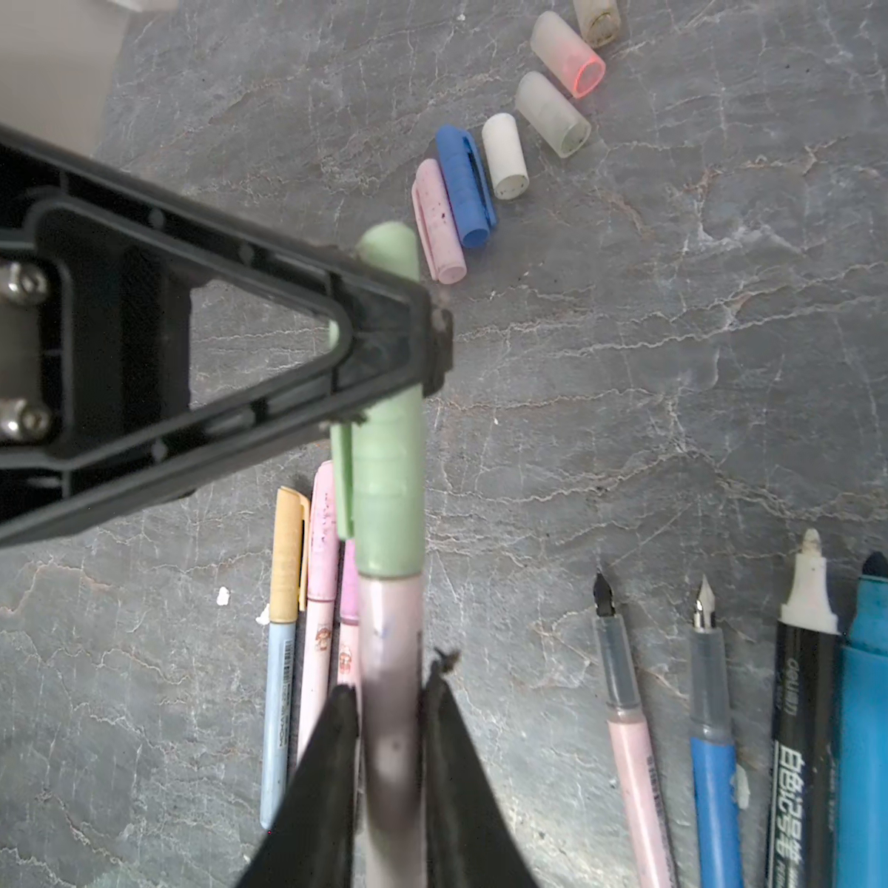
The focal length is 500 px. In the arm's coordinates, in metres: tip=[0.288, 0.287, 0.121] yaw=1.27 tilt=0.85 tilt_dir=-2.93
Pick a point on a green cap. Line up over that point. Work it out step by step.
Green cap: at (386, 477)
Spot straight below the gripper: (522, 646)
Gap right in the picture ≈ 0.010 m (measured parallel to the ground, though from here the point appears left of the landing spot)
Gap up in the picture ≈ 0.040 m
Picture right, in the arm's axes = (cos(yaw), sin(yaw)) = (cos(1.27), sin(1.27)) = (0.296, 0.955)
Picture up, in the arm's axes = (-sin(yaw), cos(yaw)) = (-0.955, 0.296)
Move = gap right * picture right + gap up * picture up = 0.010 * (0.296, 0.955) + 0.040 * (-0.955, 0.296) = (-0.035, 0.021) m
Goal = tip + move = (0.288, 0.287) + (-0.035, 0.021) = (0.253, 0.308) m
Distance to move = sqrt((-0.035)^2 + 0.021^2) = 0.041 m
Lined up before the move (within 0.02 m)? 0.041 >= 0.02, so no
